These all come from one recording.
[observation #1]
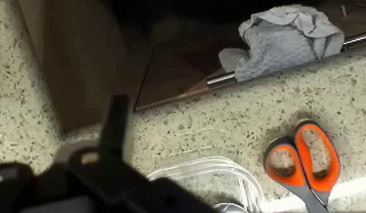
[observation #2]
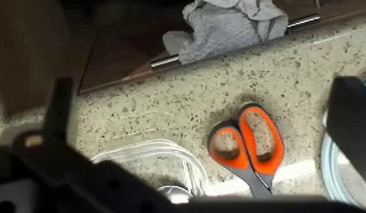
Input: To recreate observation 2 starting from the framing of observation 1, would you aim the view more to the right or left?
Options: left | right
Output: right
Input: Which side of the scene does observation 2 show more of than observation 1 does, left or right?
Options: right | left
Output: right
